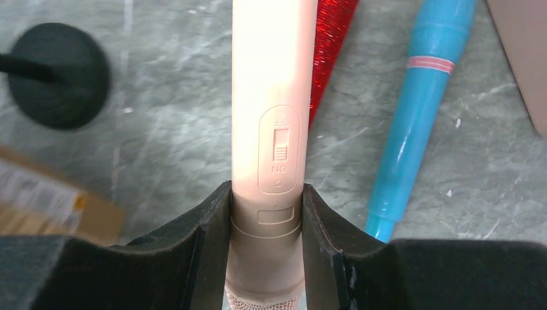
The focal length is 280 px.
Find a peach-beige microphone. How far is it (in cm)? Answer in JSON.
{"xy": [272, 24], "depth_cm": 10.1}
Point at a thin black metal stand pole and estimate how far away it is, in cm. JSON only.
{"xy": [23, 68], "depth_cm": 25.3}
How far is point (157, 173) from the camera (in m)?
0.294
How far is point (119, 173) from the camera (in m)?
0.299
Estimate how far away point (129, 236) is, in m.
0.301
